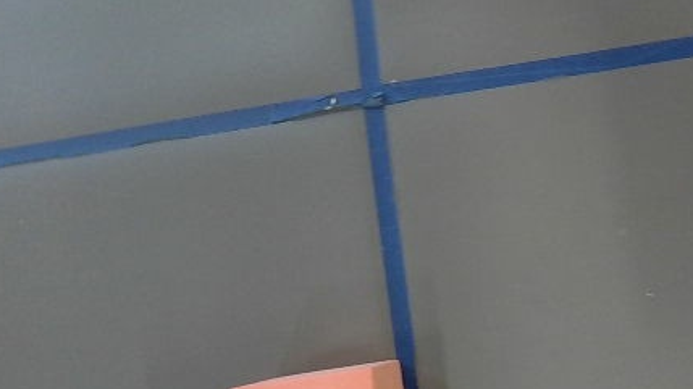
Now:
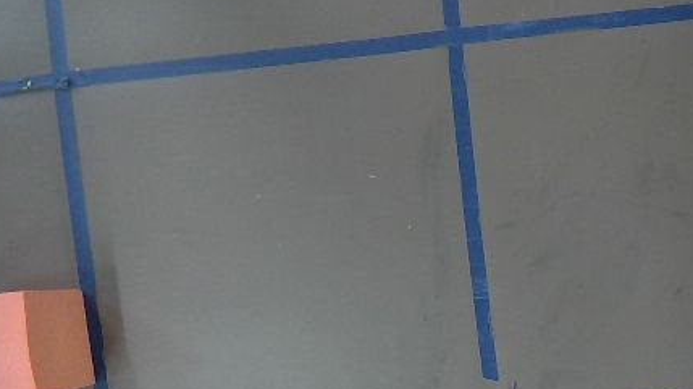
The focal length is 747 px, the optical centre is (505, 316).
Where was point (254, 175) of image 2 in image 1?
[617, 205]
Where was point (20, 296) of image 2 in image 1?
[367, 373]
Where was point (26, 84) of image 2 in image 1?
[330, 103]
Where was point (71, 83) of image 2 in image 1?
[386, 98]
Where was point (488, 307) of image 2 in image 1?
out of view
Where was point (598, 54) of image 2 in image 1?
out of view
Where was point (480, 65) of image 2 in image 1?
out of view
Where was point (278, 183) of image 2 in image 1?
[648, 215]
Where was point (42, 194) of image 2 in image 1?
[349, 240]
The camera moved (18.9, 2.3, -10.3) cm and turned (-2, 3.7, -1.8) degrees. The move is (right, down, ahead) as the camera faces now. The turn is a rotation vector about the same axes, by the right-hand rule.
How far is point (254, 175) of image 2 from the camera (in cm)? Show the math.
Match in image 1: (617, 205)
Lens distortion: small
Without the rotation = (617, 205) rotated by (2, -3.7, 1.8) degrees = (572, 182)
Disparity in x = 572 - 254 = 318 px
Pixels from centre = 572 - 505 = 67 px
Depth = (focal length * move right - pixels from centre * move ahead) / disparity = (747 * 18.9 - 67 * (-10.3)) / 318 = (14118.3 - (-690.1)) / 318 = 14808.4 / 318 = 46.6 cm
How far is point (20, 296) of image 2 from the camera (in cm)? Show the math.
Match in image 1: (367, 373)
Lens distortion: small
Without the rotation = (367, 373) rotated by (2, -3.7, 1.8) degrees = (315, 342)
Disparity in x = 315 - 20 = 295 px
Pixels from centre = 315 - 505 = -190 px
Depth = (focal length * move right - pixels from centre * move ahead) / disparity = (747 * 18.9 - (-190) * (-10.3)) / 295 = (14118.3 - 1957) / 295 = 12161.3 / 295 = 41.2 cm
